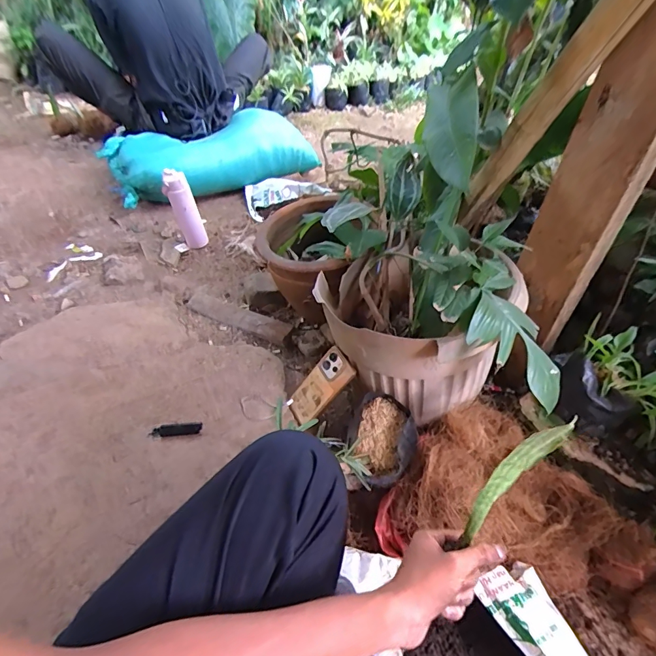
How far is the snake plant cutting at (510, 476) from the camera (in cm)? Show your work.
Edge pixels: (575, 418), (453, 550)
Real size ≈ 17.2 cm
Size in the image = √((575 − 453)² + (550 − 418)²) = 180 px
Focal length ≈ 410 px
Distance from the camera = focal length × real size ÷ size in the image = 410 × 17.2 ÷ 180 = 39.2 cm
